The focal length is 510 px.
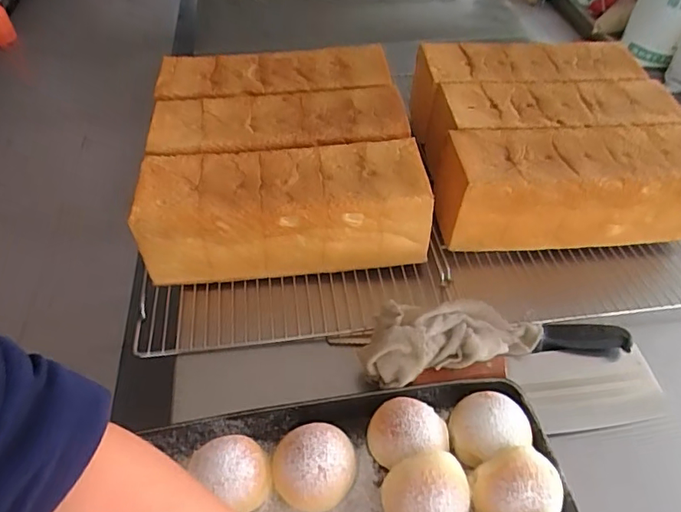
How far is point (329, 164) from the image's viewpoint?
65.7 centimetres

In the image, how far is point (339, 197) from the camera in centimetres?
62.0

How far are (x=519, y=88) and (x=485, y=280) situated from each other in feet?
1.001

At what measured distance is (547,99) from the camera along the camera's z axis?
793mm

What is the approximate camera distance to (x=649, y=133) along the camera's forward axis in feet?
2.352

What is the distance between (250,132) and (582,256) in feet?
1.702

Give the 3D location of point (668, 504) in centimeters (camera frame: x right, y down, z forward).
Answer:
(36.1, 27.4, 55.9)

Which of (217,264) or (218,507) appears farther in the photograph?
(217,264)

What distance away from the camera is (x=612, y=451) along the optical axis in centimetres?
56.7

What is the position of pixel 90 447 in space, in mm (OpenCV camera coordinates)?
(-146, 111, 302)

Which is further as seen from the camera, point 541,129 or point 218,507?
point 541,129

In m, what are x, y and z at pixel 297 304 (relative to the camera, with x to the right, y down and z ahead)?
(-0.060, 0.067, 0.712)

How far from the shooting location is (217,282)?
2.242ft

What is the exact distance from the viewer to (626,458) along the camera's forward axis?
1.861 ft

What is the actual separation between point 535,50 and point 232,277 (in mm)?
635

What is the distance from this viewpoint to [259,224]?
1.994ft

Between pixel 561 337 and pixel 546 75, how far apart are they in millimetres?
451

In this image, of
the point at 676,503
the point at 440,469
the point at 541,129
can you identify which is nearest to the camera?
the point at 440,469

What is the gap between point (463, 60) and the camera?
0.846m

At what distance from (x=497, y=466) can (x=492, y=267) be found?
33.5 centimetres

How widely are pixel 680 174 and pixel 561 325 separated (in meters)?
0.245

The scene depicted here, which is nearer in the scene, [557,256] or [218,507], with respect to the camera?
[218,507]

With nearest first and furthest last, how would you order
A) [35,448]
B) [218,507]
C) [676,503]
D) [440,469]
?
[35,448]
[218,507]
[440,469]
[676,503]
